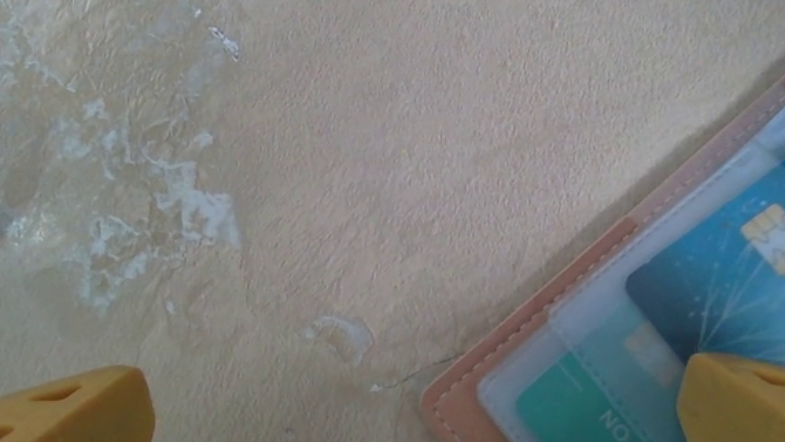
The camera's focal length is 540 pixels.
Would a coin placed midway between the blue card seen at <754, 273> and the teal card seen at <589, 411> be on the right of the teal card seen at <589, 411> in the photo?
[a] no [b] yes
b
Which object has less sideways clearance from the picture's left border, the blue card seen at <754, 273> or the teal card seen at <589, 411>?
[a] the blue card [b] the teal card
b
